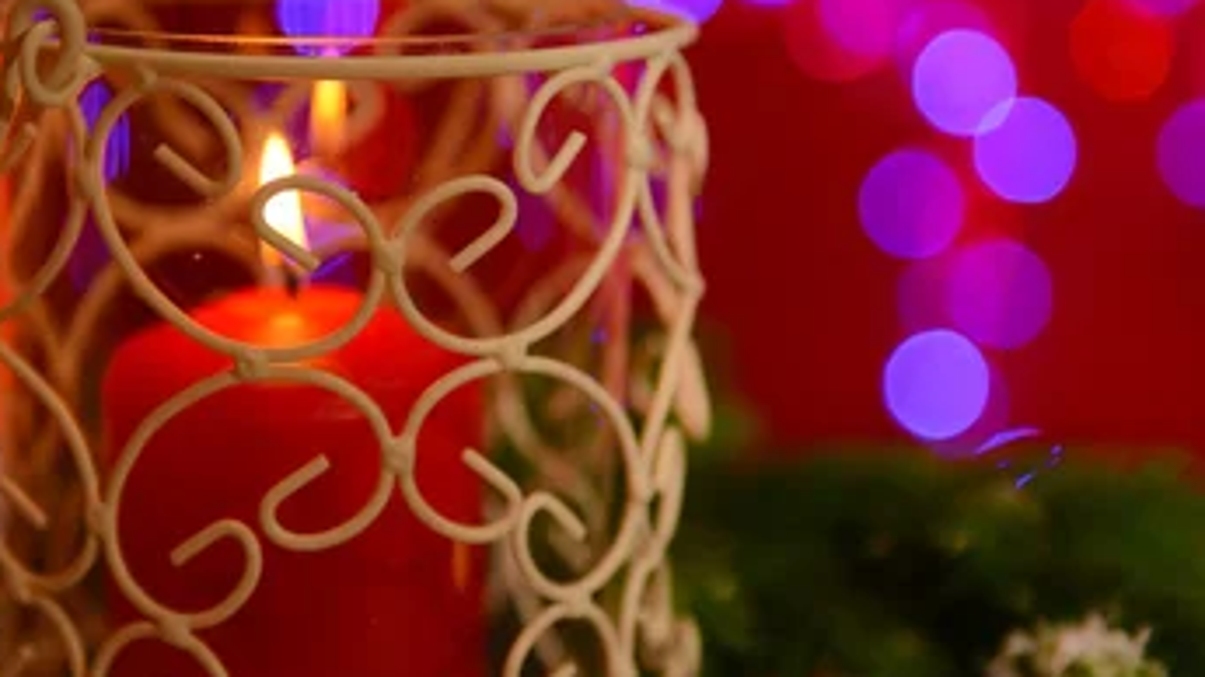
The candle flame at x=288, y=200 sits 0.50 m from the camera.
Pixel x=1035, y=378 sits 0.77 m from the camera.
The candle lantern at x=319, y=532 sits 0.51 m from the camera.
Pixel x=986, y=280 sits 0.76 m from the camera.
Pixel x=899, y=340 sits 0.77 m from the camera.
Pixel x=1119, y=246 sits 0.75 m from the camera.
